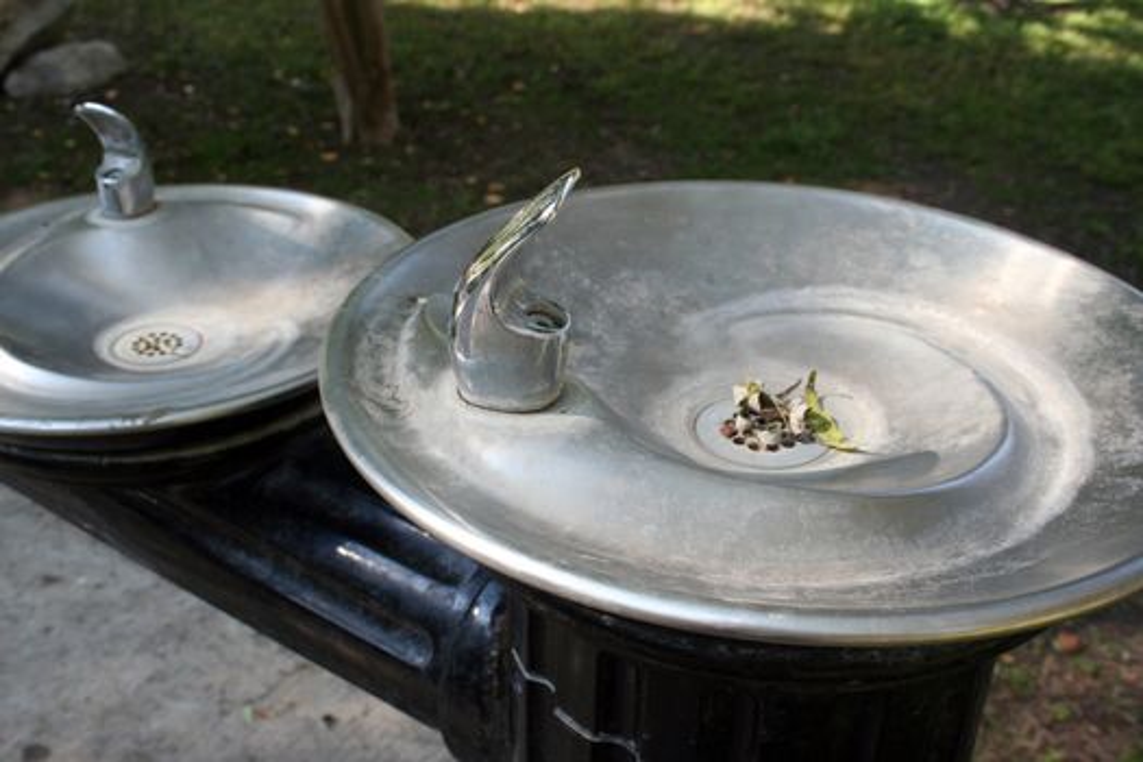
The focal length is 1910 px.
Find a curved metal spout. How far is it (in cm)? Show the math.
Pixel: (510, 318)
Edge pixels: (499, 410), (545, 188)
Apparent size = √((545 − 499)² + (410 − 188)²) = 227 px
Real size ≈ 9.9 cm
Distance = focal length × real size / apparent size = 1910 × 9.9 / 227 = 83.3 cm
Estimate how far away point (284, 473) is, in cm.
105.5
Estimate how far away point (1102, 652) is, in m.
1.467
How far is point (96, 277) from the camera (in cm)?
113.7
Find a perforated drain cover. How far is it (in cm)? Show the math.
Pixel: (151, 347)
Edge pixels: (99, 351), (201, 340)
Apparent size = √((201 − 99)² + (351 − 340)²) = 103 px
Real size ≈ 6.0 cm
Distance = focal length × real size / apparent size = 1910 × 6.0 / 103 = 111.3 cm
